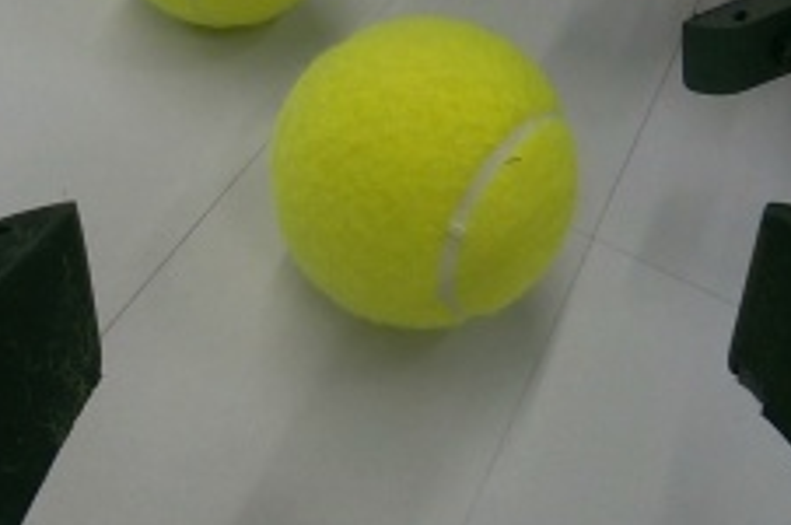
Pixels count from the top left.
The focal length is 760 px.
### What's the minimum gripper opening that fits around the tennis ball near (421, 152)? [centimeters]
6.1 cm

